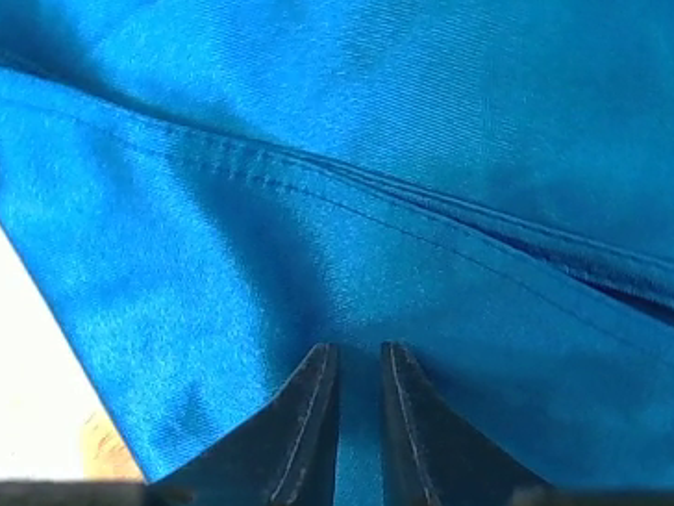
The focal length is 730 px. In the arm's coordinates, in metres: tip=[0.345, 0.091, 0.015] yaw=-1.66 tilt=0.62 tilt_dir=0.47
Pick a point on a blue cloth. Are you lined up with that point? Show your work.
Blue cloth: pixel (573, 102)
Where the gripper would land if it went straight down: (359, 359)
Offset right in the picture ≈ 0.037 m
Offset up in the picture ≈ 0.053 m
Picture right, in the arm's axes = (cos(yaw), sin(yaw)) = (cos(-1.66), sin(-1.66)) = (-0.089, -0.996)
Picture up, in the arm's axes = (-sin(yaw), cos(yaw)) = (0.996, -0.089)
Move = offset right * picture right + offset up * picture up = 0.037 * (-0.089, -0.996) + 0.053 * (0.996, -0.089) = (0.049, -0.042) m
Goal = tip + move = (0.345, 0.091) + (0.049, -0.042) = (0.394, 0.049) m
Length of the move = sqrt(0.049^2 + (-0.042)^2) = 0.065 m
Lined up (within 0.02 m)? 0.065 >= 0.02, so no
